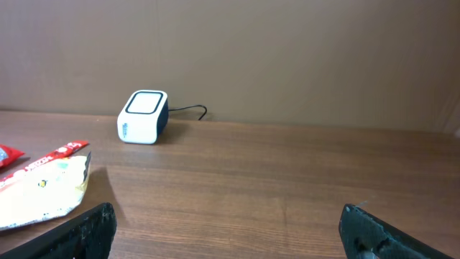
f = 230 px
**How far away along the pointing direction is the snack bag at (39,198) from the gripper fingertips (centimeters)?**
Around 16.8 centimeters to go.

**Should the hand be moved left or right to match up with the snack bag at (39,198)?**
Should be left.

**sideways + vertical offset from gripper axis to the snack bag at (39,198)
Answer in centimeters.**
It's 25.2 centimeters to the left and 14.1 centimeters down in the gripper's frame.

